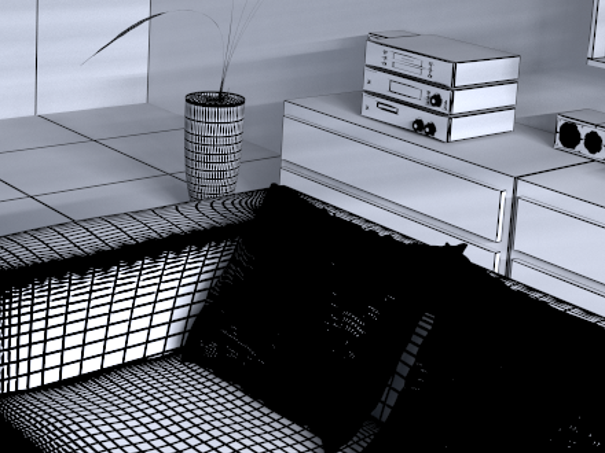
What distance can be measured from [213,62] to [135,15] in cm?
58

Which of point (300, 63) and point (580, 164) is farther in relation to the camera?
point (300, 63)

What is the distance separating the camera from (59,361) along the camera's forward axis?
257cm

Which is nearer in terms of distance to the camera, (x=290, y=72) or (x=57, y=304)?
(x=57, y=304)

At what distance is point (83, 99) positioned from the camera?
600 centimetres

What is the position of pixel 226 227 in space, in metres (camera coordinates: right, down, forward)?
(-0.17, 0.00, 2.77)

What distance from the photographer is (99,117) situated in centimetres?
589

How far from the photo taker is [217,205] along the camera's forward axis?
2.89m

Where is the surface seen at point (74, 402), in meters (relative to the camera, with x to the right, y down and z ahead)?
(-0.44, 0.34, 2.49)

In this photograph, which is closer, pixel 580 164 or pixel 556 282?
pixel 556 282

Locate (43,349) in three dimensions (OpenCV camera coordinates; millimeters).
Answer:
(-513, 239, 2538)

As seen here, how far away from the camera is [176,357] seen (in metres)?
2.72

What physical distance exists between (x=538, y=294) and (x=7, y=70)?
3.83 m

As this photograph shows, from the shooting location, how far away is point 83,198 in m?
4.70

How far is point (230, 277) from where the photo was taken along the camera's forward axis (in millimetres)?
2601

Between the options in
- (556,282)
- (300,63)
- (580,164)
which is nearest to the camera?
(556,282)

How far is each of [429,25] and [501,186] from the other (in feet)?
3.63

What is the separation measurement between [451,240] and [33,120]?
2.64 metres

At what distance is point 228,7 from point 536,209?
246 cm

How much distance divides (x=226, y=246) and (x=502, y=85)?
162cm

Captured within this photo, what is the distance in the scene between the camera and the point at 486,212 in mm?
3711

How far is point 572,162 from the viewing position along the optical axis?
382 cm

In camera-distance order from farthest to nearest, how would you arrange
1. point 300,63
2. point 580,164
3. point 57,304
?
1. point 300,63
2. point 580,164
3. point 57,304
